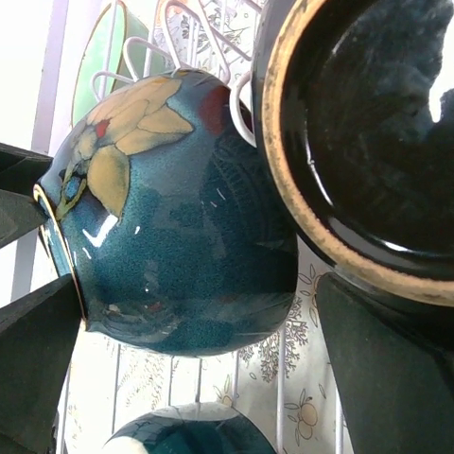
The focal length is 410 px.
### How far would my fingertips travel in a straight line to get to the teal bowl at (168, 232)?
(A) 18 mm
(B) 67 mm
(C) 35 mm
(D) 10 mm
(C)

